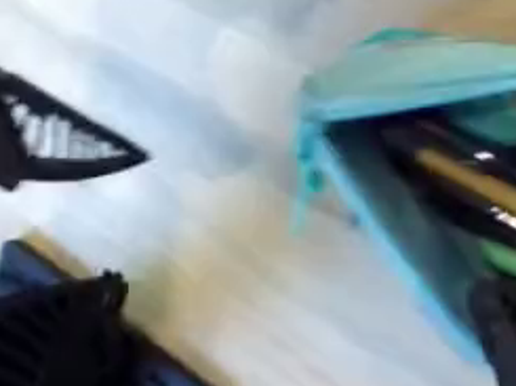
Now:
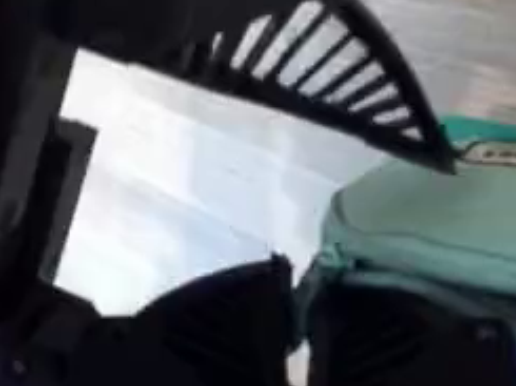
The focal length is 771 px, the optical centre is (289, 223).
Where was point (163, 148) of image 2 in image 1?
out of view
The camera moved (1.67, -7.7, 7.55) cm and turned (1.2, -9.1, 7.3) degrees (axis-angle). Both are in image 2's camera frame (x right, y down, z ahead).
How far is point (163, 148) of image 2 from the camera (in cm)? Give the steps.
Same point in image 1: out of view, so can't triangulate
Estimated depth ≈ 41.8 cm
